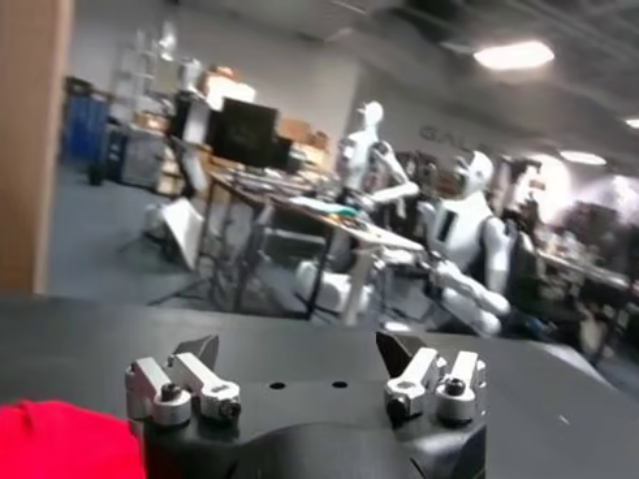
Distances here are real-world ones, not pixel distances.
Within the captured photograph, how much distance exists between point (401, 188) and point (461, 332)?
3.564 ft

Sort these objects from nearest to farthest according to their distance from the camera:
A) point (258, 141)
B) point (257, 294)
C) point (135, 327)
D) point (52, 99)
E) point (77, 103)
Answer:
point (135, 327) < point (52, 99) < point (258, 141) < point (257, 294) < point (77, 103)

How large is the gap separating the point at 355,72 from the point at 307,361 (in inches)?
273.77

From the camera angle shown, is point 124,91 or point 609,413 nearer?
point 609,413

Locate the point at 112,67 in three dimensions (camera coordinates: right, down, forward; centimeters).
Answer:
(-333.0, -277.2, 659.6)

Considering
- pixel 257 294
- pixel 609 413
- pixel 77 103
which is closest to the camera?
pixel 609 413

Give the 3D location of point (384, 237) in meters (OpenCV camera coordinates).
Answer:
(0.275, -0.008, 1.874)

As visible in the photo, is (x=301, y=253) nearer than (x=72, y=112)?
Yes

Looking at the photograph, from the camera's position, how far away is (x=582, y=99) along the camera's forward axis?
6.512m

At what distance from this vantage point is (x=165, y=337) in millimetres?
532

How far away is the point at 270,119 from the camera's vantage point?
7.200 feet

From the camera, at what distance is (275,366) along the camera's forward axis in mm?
544

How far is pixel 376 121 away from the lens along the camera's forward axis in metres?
3.049

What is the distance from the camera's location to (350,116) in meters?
7.044

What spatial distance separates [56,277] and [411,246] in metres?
2.056

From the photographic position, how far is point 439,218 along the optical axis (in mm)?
2213

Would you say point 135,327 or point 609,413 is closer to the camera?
point 135,327

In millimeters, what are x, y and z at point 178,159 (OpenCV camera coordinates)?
(-1231, -698, 3647)

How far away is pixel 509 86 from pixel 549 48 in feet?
2.826

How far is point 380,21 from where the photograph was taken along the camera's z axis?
264.16 inches

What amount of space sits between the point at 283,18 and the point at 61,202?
15.136 ft

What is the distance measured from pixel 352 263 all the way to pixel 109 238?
1.982 m

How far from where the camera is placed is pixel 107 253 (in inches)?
121.25
